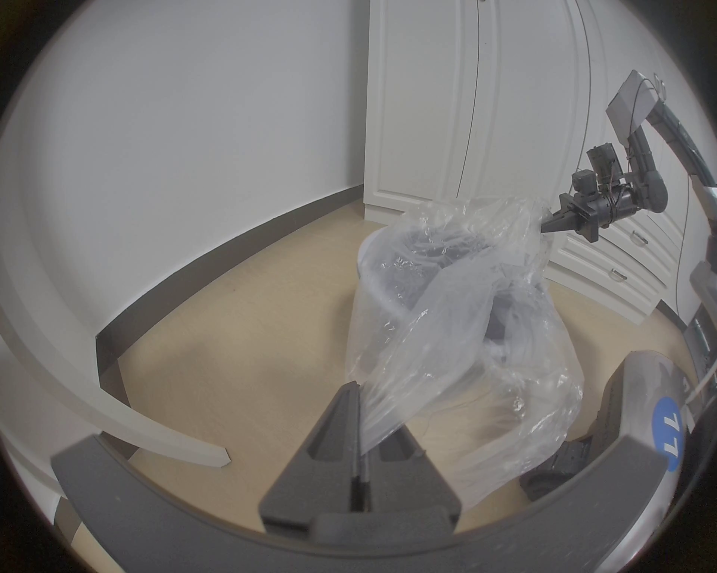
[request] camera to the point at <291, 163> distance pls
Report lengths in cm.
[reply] 65.1 cm.
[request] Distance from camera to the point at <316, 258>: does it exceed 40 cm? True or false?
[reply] True.
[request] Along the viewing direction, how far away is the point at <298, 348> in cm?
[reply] 38.8 cm.
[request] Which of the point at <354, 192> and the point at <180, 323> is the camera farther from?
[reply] The point at <354, 192>.
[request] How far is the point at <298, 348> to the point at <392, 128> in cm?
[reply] 80.6 cm.
